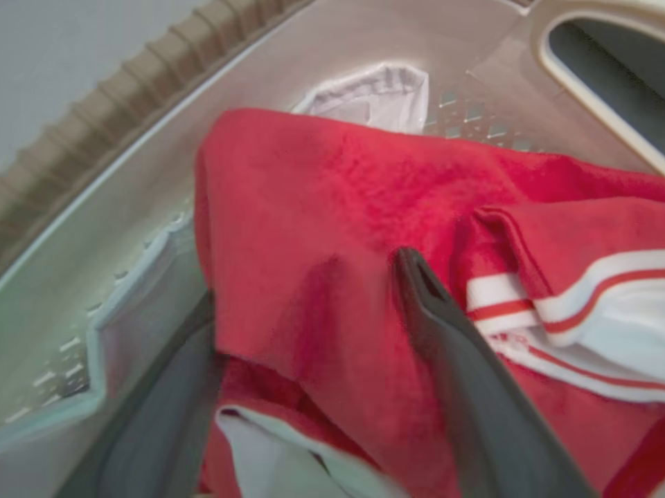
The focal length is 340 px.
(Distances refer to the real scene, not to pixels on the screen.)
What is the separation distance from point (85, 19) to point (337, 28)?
0.21 m

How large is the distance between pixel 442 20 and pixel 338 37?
36mm

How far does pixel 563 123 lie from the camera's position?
12.8 centimetres

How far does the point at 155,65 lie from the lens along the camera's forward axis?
0.07 metres

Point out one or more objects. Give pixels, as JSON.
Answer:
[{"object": "red clothing", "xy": [326, 194]}]

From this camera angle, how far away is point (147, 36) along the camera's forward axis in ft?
0.71

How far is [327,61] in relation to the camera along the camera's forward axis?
119mm

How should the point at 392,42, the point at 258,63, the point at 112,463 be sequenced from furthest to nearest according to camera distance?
the point at 392,42 > the point at 258,63 > the point at 112,463

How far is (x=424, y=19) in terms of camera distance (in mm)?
112

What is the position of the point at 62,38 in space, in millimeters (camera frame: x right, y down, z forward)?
(-179, -140, 203)

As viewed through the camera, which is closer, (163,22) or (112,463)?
(112,463)

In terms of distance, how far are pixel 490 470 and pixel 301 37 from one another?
0.396 feet

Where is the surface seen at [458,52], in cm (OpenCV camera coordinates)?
(4.6, -7.3, 12.2)

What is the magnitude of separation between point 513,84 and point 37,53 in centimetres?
27.9

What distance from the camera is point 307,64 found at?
0.377 ft

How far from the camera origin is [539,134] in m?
0.14

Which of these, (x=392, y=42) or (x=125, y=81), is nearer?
(x=125, y=81)

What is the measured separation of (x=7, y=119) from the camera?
0.623ft
